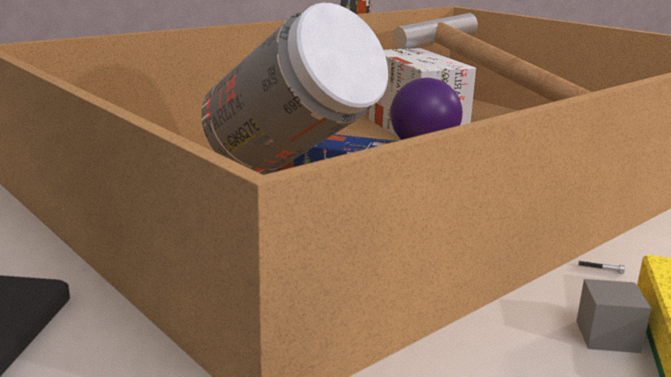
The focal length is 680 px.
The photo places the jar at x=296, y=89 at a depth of 18 inches.
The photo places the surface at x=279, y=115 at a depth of 19 inches.
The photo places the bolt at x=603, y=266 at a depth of 19 inches.
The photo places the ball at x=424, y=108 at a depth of 22 inches.
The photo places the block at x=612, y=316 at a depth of 15 inches.
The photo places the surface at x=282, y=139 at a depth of 20 inches.
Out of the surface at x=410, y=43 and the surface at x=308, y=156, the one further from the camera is the surface at x=410, y=43.
